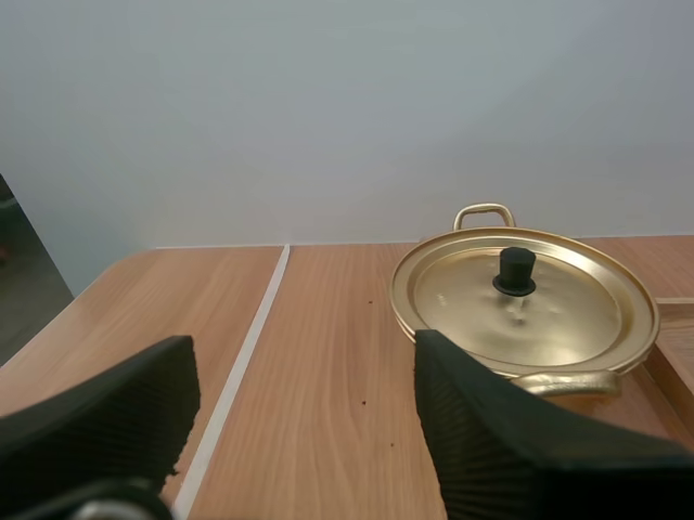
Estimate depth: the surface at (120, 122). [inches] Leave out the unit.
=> 17.9
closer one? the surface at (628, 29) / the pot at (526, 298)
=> pot at (526, 298)
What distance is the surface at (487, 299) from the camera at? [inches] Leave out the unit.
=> 10.9
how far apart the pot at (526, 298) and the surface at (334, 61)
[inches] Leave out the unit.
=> 11.3
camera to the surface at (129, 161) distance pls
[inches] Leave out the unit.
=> 18.8
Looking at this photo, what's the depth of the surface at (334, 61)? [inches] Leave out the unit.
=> 16.0
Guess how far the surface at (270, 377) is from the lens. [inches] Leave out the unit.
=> 13.1
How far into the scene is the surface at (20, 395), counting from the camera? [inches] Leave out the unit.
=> 13.2
